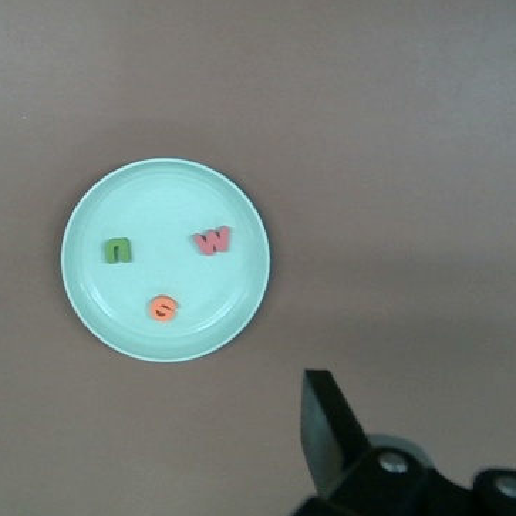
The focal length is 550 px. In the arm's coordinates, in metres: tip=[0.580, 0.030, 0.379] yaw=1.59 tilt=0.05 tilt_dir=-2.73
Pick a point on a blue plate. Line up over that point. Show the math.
Blue plate: pixel (131, 249)
Going straight down, the gripper lands at: (174, 216)
Gap right in the image ≈ -0.043 m
Gap up in the image ≈ -0.032 m
Image right, in the arm's axes = (cos(yaw), sin(yaw)) = (cos(1.59), sin(1.59)) = (-0.019, 1.000)
Image up, in the arm's axes = (-sin(yaw), cos(yaw)) = (-1.000, -0.019)
Move = gap right * image right + gap up * image up = -0.043 * (-0.019, 1.000) + (-0.032) * (-1.000, -0.019) = (0.033, -0.042) m
Target = tip + move = (0.580, 0.030) + (0.033, -0.042) = (0.613, -0.012) m
Length of the move = sqrt(0.033^2 + (-0.042)^2) = 0.053 m
Lined up before moving (within 0.02 m)? 0.053 >= 0.02, so no
